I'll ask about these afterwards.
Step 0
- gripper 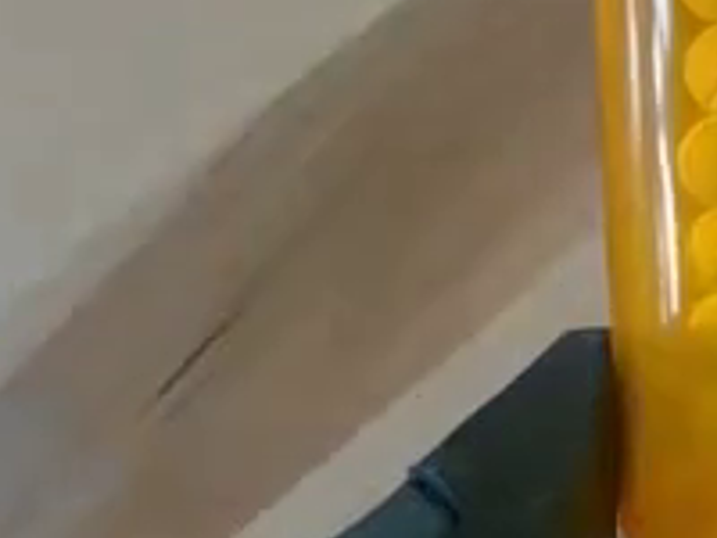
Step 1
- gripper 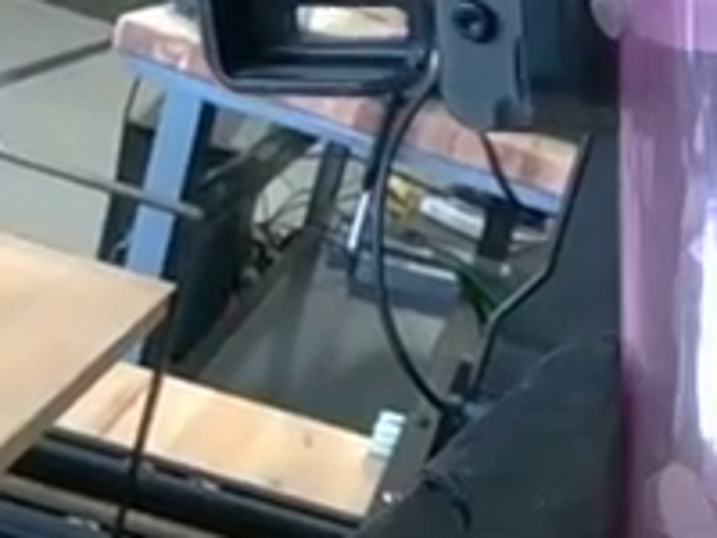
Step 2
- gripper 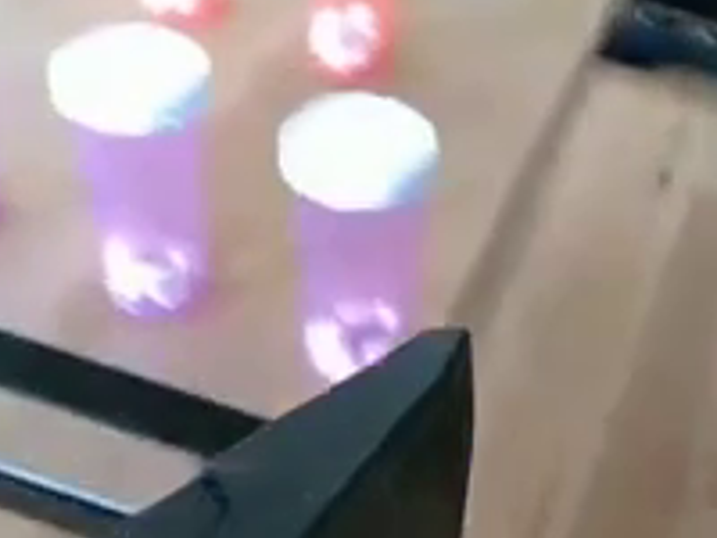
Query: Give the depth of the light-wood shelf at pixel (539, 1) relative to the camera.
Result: About 368mm.
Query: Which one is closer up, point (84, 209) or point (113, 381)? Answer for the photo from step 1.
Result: Point (113, 381).
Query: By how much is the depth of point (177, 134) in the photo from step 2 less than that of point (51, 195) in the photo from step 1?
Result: 3012mm.
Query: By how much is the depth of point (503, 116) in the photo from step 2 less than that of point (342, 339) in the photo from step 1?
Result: 2299mm.
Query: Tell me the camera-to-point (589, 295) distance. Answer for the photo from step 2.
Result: About 483mm.
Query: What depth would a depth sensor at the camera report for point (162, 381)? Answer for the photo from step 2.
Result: About 265mm.
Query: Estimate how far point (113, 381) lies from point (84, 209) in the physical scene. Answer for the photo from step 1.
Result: About 2572mm.
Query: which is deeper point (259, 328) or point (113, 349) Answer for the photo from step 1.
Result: Point (259, 328).
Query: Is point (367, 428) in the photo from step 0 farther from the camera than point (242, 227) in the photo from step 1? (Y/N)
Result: N.
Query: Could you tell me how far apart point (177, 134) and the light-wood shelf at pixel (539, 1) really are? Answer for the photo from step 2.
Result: About 168mm.
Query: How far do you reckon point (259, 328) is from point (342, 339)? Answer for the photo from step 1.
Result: About 177mm.
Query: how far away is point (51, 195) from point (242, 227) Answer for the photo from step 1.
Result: About 1005mm.
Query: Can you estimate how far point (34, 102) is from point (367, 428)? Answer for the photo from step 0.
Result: About 67mm.
